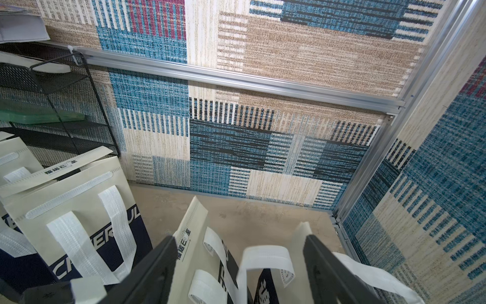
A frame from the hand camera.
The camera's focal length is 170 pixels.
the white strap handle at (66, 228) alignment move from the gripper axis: 22.4 cm to the left, 9.3 cm down.
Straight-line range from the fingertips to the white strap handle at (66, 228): 25.9 cm.
